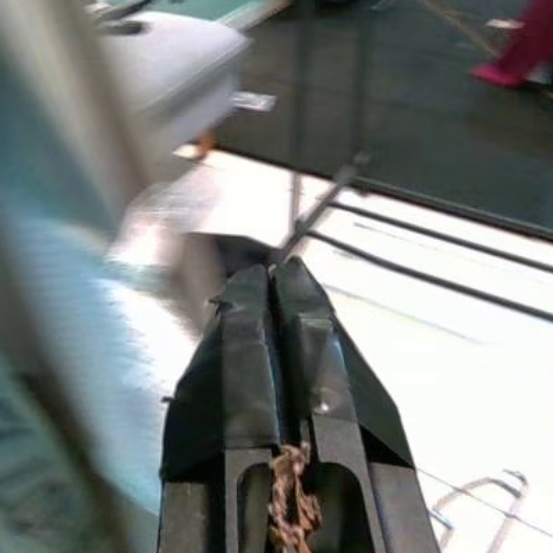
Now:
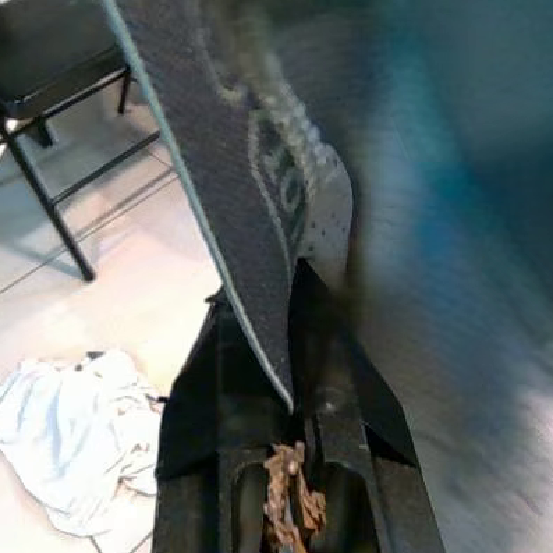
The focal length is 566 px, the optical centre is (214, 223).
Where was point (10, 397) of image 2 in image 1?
out of view
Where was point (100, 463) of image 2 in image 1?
out of view
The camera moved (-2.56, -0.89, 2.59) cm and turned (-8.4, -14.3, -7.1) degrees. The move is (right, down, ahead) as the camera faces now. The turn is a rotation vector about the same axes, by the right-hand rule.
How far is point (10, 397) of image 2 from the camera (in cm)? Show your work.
Same point in image 1: out of view, so can't triangulate
Estimated depth ≈ 87.2 cm
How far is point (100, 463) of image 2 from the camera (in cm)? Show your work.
Same point in image 1: out of view, so can't triangulate
Estimated depth ≈ 79.6 cm
